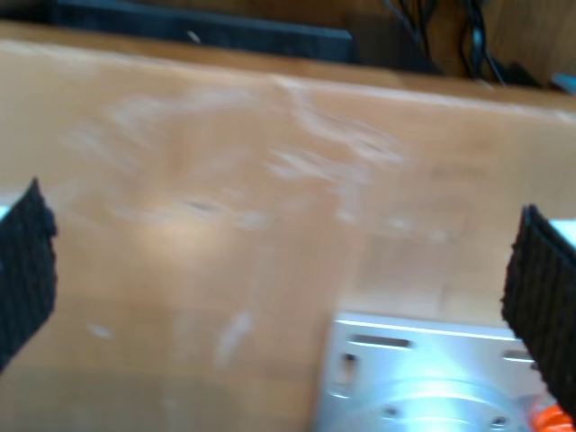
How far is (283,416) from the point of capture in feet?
1.14

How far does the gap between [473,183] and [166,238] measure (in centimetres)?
16.7

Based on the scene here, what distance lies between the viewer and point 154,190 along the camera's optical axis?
11.54 inches

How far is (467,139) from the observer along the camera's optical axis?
277 mm

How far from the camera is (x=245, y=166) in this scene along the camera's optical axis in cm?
28.6

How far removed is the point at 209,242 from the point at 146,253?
3.6 centimetres

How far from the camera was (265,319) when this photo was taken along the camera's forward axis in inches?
12.62

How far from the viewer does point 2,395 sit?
351 mm

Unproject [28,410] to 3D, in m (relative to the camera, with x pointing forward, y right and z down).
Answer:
(0.355, -0.171, 0.127)

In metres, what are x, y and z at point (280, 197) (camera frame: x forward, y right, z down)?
(0.292, -0.008, -0.009)

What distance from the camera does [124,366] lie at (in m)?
0.34

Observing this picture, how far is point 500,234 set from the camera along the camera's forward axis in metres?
0.29

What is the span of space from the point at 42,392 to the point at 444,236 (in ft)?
0.87

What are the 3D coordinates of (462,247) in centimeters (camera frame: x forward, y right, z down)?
(29.9, 9.1, 1.8)

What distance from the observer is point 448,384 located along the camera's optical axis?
0.33 metres

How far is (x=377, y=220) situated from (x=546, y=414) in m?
0.17

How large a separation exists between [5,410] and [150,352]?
11.2 cm

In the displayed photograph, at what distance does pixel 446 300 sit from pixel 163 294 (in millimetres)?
162
